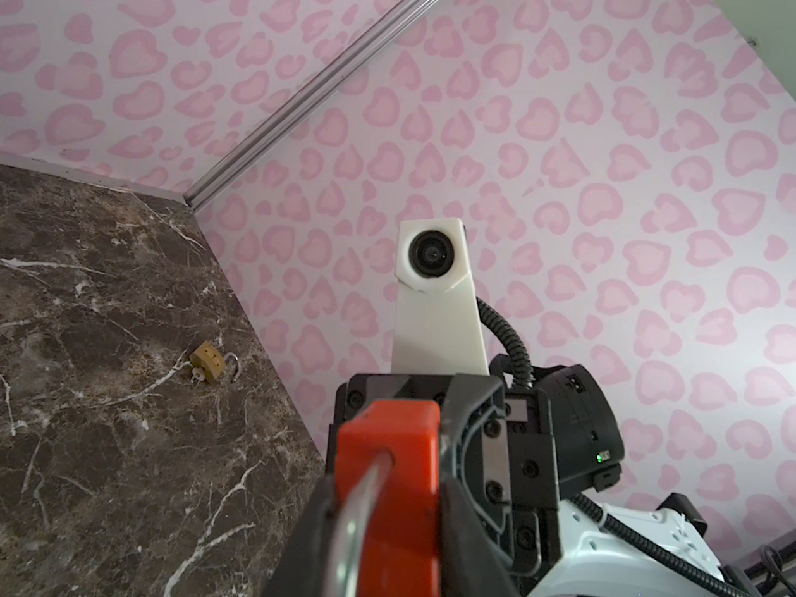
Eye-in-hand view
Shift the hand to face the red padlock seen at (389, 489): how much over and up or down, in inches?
Slide 0.1 in right and 0.5 in up.

